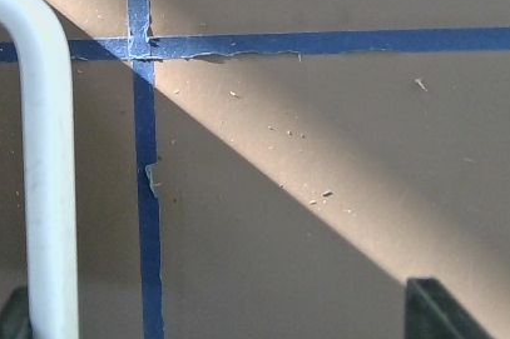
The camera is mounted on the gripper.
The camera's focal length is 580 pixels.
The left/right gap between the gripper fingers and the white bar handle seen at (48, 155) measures 38 mm left.
